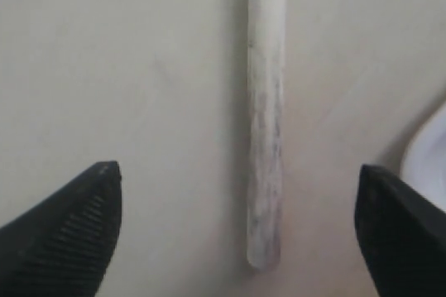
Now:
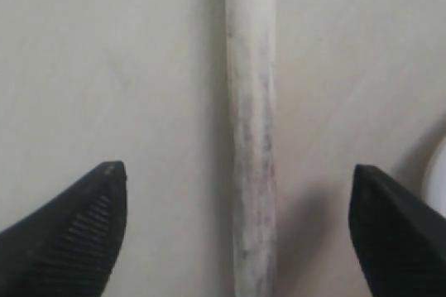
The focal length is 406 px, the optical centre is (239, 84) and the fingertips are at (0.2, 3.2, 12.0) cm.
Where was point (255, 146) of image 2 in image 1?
[267, 133]
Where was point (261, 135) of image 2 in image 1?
[272, 124]
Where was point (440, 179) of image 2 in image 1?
[413, 164]
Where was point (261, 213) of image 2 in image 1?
[271, 187]
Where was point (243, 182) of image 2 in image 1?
[257, 161]
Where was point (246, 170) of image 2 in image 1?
[260, 152]
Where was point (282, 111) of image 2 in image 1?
[289, 106]
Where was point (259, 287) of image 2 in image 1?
[267, 251]
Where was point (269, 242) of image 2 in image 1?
[276, 212]
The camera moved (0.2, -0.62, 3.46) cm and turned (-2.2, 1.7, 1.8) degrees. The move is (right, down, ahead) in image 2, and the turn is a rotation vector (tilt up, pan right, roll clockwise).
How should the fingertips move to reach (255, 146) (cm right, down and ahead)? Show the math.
In image 1: (267, 133)
Lens distortion: small
Corrected for the turn = (267, 133) rotated by (2.2, -1.7, -1.8) degrees = (256, 116)
Parallax in y = 116 − 146 = -30 px
Pixels from centre = 116 − 84 = 32 px
Depth = (focal length × move down − pixels from centre × move ahead) / parallax = (406 × (-0.62) − 32 × 3.46) / (-30) = (-251.72 − 110.72) / (-30) = -362.44 / (-30) = 12.1 cm
Right of the camera = (x − centre x) × depth / focal length = (255 − 239) × 12.1 / 406 = 0.5 cm
Down from the camera = (y − centre y) × depth / focal length = (146 − 84) × 12.1 / 406 = 1.8 cm
From the fingertips = (right, down, depth) − fingertips = (0.5, 1.8, 12.1) − (0.2, 3.2, 12.0) = (0.3, -1.4, 0.1) cm
Would the fingertips close on that exact spot? maybe
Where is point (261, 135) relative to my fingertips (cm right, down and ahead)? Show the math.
In image 1: (272, 124)
Lens distortion: small
Corrected for the turn = (272, 124) rotated by (2.2, -1.7, -1.8) degrees = (261, 107)
Parallax in y = 107 − 135 = -28 px
Pixels from centre = 107 − 84 = 23 px
Depth = (focal length × move down − pixels from centre × move ahead) / parallax = (406 × (-0.62) − 23 × 3.46) / (-28) = (-251.72 − 79.58) / (-28) = -331.3 / (-28) = 11.8 cm
Right of the camera = (x − centre x) × depth / focal length = (261 − 239) × 11.8 / 406 = 0.6 cm
Down from the camera = (y − centre y) × depth / focal length = (135 − 84) × 11.8 / 406 = 1.5 cm
From the fingertips = (right, down, depth) − fingertips = (0.6, 1.5, 11.8) − (0.2, 3.2, 12.0) = (0.4, -1.7, -0.2) cm
Would the fingertips close on that exact spot? maybe
